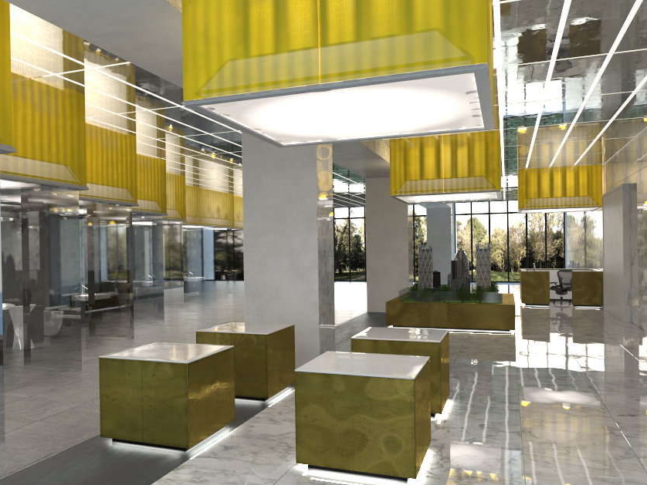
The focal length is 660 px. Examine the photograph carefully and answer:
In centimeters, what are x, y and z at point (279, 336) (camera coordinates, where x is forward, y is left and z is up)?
(1130, 77, -161)

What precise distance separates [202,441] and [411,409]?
2.88 metres

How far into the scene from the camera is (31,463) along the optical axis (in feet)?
23.7

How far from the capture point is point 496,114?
59.6 ft

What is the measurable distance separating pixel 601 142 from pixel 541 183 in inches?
272

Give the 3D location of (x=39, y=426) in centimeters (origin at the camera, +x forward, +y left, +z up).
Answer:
(883, 404, -265)

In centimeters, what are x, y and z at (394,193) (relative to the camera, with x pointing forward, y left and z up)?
(2128, -208, 151)

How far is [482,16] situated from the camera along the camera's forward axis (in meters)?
6.47

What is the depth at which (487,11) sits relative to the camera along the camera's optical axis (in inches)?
265

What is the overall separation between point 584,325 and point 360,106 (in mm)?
17446

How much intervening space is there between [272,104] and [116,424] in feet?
14.6

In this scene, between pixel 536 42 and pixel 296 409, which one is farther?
pixel 536 42

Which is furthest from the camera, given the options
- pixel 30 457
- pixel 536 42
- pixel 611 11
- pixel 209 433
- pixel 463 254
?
pixel 463 254

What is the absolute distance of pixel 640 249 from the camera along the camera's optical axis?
22.5 meters

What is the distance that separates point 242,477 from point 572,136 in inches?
724

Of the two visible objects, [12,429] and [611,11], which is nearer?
[12,429]

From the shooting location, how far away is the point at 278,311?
1388 centimetres

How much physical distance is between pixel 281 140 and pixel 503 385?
6.26 m

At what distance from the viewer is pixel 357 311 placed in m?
27.7

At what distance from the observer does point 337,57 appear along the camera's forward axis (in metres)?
6.78

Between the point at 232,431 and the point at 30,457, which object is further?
the point at 232,431

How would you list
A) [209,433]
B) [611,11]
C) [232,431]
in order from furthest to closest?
[611,11]
[232,431]
[209,433]

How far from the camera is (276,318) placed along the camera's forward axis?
45.6ft
